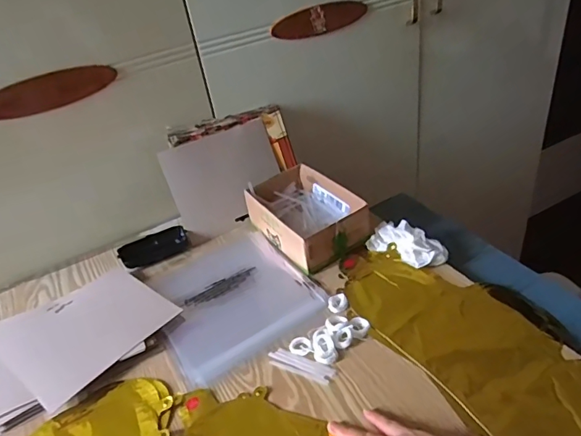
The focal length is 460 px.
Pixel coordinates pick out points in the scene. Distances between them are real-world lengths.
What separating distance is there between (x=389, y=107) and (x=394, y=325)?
2.013 ft

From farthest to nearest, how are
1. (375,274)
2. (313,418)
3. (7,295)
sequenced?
(7,295)
(375,274)
(313,418)

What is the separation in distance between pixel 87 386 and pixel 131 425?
3.78 inches

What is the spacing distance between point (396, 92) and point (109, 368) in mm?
799

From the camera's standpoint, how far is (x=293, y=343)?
1.937 feet

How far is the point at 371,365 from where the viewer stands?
0.553 metres

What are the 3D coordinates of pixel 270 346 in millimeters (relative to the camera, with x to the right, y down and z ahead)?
(-25, 166, 599)

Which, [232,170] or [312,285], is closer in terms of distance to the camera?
[312,285]

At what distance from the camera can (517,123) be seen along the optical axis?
134.1 centimetres

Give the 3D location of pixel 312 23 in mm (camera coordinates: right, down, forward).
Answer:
(41, -354, 840)

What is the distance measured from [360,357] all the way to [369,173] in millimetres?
659

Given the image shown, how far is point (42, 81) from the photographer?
0.695 metres

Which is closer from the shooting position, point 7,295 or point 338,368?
point 338,368

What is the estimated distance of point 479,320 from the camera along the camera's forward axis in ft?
1.925

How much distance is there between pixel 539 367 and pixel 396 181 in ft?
2.245

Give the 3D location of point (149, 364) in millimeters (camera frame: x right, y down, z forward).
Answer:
(-181, 189, 603)

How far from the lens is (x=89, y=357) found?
61.2 centimetres

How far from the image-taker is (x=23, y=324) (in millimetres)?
682

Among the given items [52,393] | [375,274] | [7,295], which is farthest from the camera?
[7,295]

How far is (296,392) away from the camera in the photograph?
53.9 cm

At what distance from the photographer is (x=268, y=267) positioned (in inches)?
28.26

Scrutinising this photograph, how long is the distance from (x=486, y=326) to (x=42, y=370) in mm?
568

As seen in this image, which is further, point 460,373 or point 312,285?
point 312,285
